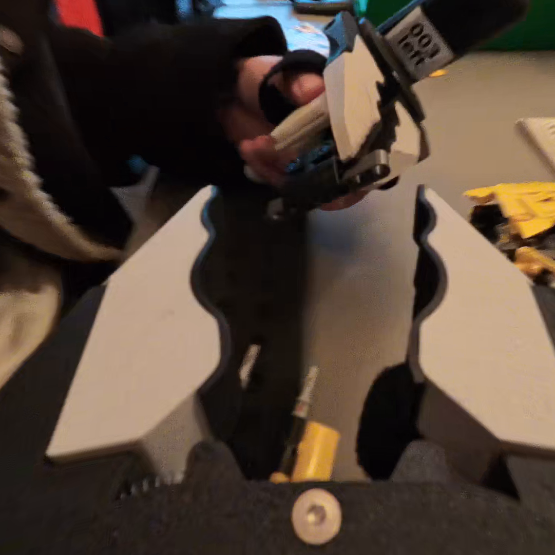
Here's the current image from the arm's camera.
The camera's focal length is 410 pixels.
How far away does the spot at column 250, row 289 sit from the point where this was shot?
Answer:
251 millimeters
Given the spot at column 351, row 89 and the spot at column 115, row 168, return the one closer to the camera.
Answer:
The spot at column 351, row 89
So how far is the spot at column 363, row 336 from the spot at column 266, row 96?
Answer:
150 millimeters
From where this photo was taken, how far away is the spot at column 345, row 16?
Answer:
200 millimeters
How far from the camera would you say the spot at column 172, row 60 is?
Answer:
282 millimeters
Roughly how far is the spot at column 345, row 16 from the spot at column 172, row 60 in the actual scene?
Answer:
136 millimeters
Let me know the depth of the spot at column 363, row 336.
Answer:
248 millimeters
